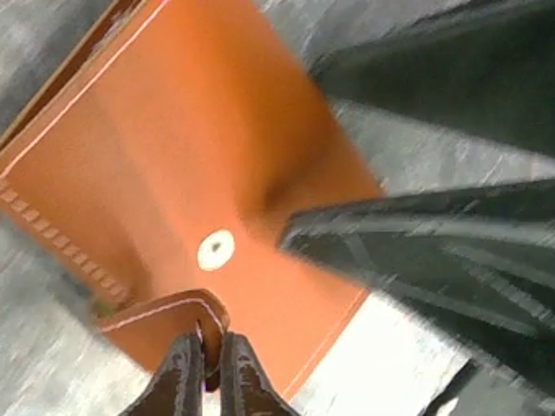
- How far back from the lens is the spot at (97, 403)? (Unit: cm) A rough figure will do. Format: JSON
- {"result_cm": 17}
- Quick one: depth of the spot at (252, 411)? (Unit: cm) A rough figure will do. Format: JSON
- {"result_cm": 10}
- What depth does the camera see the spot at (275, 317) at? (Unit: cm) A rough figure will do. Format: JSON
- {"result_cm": 18}
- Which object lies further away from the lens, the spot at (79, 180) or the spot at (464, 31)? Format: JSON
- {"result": "spot at (464, 31)"}
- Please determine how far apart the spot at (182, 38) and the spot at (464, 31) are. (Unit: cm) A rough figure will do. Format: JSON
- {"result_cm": 7}
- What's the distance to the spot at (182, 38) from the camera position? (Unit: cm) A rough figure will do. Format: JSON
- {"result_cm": 15}
